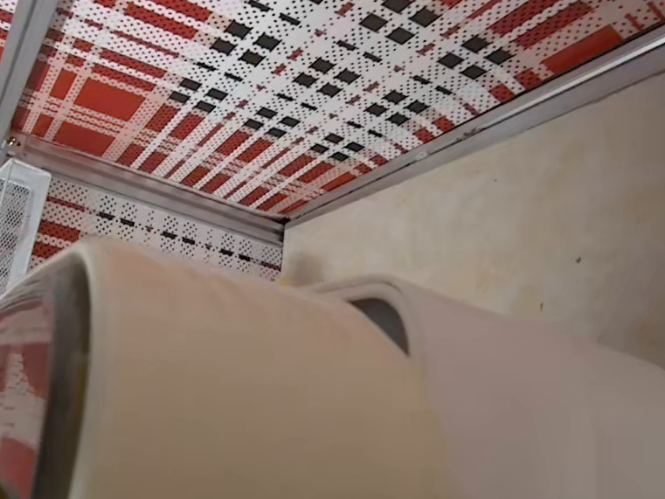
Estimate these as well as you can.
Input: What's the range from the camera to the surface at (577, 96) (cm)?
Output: 58.7 centimetres.
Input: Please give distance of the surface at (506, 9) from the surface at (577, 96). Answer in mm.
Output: 103 millimetres.
